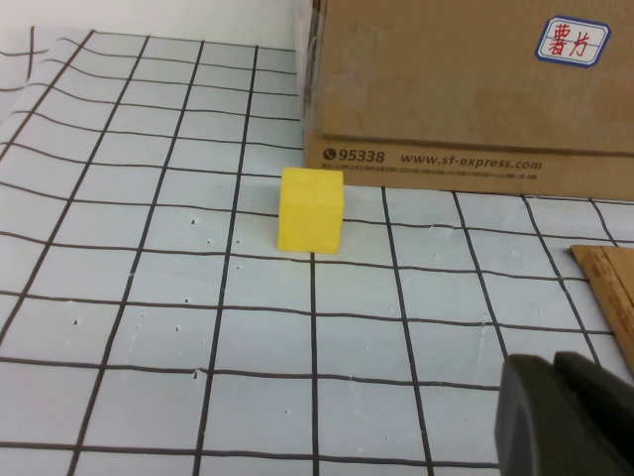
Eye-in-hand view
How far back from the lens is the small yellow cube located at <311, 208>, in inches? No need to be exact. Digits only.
13

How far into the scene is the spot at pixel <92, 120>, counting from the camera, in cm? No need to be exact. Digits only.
43

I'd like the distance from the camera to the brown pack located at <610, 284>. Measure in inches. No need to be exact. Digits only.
13

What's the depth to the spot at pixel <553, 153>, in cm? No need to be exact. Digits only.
39

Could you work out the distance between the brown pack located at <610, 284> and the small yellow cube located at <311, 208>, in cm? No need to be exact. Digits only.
17

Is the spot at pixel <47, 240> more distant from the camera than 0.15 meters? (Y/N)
Y.

